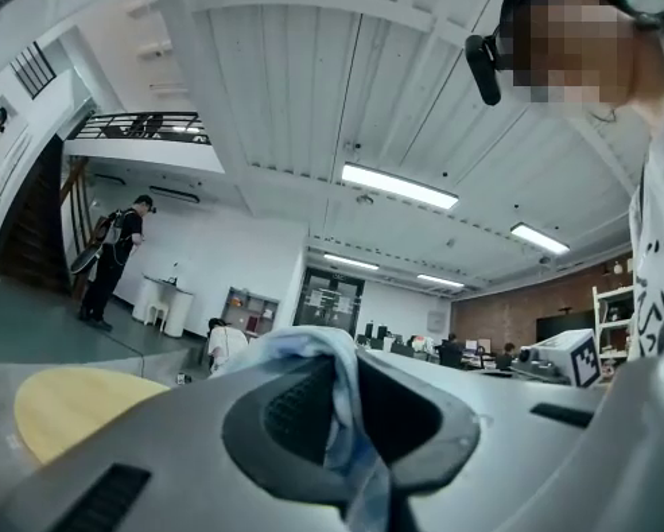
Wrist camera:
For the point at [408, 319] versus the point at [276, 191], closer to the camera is the point at [276, 191].
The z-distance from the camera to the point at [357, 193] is 2.7 m.
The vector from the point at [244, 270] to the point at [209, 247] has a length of 0.8 m.
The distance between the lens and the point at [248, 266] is 3.5 m.
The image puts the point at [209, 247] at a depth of 3.5 m.
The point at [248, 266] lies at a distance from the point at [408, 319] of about 4.1 m.
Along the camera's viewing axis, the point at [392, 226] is 3.4 m out.
